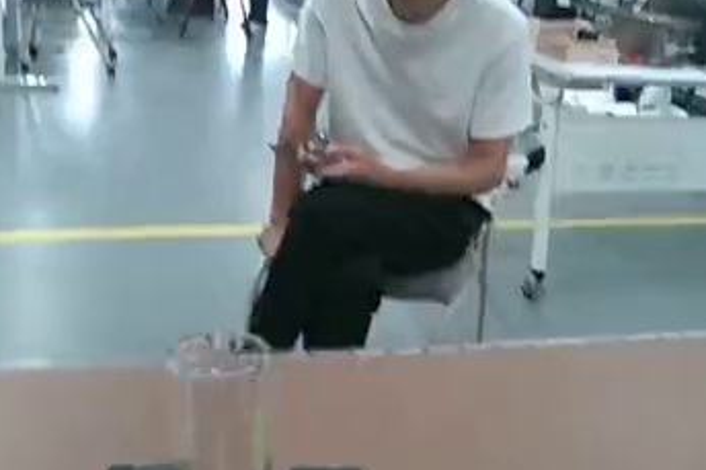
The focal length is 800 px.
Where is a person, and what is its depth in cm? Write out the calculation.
Pixel: (401, 128)
Edge pixels: (290, 80), (528, 123)
Span in the image = √((528 - 290)² + (123 - 80)²) = 242 px
Actual span ≈ 46.2 cm
Depth = focal length × actual span / span in the image = 800 × 46.2 / 242 = 152.7 cm
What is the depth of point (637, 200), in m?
3.491
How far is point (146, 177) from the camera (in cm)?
326.9
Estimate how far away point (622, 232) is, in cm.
312.3
